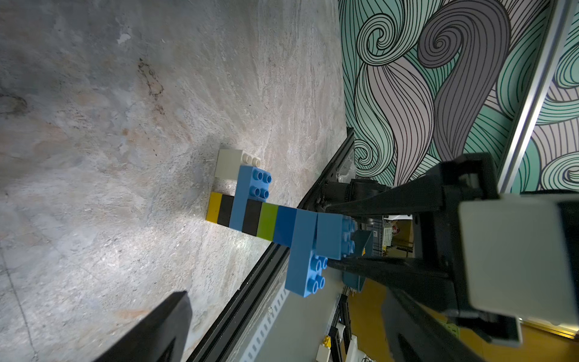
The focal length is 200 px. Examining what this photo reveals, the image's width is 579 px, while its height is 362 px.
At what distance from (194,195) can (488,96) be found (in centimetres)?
71.5

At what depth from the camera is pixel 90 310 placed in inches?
6.10

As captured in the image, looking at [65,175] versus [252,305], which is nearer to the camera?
[65,175]

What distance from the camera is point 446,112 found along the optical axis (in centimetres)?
56.8

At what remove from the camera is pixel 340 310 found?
29.10 inches

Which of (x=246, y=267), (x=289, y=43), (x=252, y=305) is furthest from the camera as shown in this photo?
(x=289, y=43)

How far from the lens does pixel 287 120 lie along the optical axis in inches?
14.06

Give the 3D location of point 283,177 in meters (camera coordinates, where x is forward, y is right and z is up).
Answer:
(0.361, -0.005, 0.011)

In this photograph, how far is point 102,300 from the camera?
0.160 meters

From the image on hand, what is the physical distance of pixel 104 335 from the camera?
0.163 m

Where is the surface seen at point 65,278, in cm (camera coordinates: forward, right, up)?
(14.2, -15.5, -6.2)

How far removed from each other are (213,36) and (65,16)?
12.1 cm

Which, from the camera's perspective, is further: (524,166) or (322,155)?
(524,166)

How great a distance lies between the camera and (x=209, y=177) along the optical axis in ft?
0.765

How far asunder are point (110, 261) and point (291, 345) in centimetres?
41.3

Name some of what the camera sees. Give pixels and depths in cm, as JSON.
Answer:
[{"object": "white leg brick", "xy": [230, 163], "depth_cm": 23.4}]

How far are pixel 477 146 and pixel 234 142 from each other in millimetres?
686

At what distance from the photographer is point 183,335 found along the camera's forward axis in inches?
3.47
